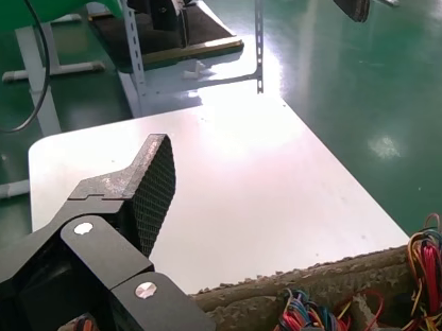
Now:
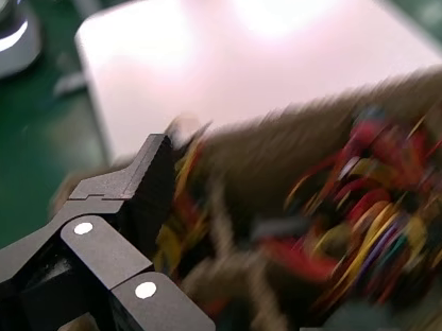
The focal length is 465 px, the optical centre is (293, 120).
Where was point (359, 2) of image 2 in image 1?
[308, 151]
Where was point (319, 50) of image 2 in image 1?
[265, 195]
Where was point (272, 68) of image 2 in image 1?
[217, 209]
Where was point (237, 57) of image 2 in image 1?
[184, 195]
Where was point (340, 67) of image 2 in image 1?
[283, 215]
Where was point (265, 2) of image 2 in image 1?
[219, 142]
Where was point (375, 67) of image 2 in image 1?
[317, 218]
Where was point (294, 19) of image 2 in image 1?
[245, 162]
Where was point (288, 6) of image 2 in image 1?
[240, 148]
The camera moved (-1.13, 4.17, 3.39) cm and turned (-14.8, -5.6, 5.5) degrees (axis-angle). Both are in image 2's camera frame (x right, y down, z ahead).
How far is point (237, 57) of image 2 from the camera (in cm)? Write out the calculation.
Same point in image 1: (184, 195)
Lens distortion: small
Without the rotation = (184, 195) rotated by (14.8, 5.6, -5.5) degrees = (234, 82)
Parallax in y = 82 - 57 = 25 px
Pixels from centre = 82 - 120 = -38 px
Depth = (focal length * move down - pixels from centre * move ahead) / parallax = (465 * 4.17 - (-38) * 3.39) / 25 = (1939.05 - (-128.82)) / 25 = 2067.87 / 25 = 82.7 cm
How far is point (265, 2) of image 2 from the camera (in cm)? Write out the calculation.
Same point in image 1: (219, 142)
Lens distortion: small
Without the rotation = (219, 142) rotated by (14.8, 5.6, -5.5) degrees = (261, 26)
Parallax in y = 26 - 2 = 24 px
Pixels from centre = 26 - 120 = -94 px
Depth = (focal length * move down - pixels from centre * move ahead) / parallax = (465 * 4.17 - (-94) * 3.39) / 24 = (1939.05 - (-318.66)) / 24 = 2257.71 / 24 = 94.1 cm
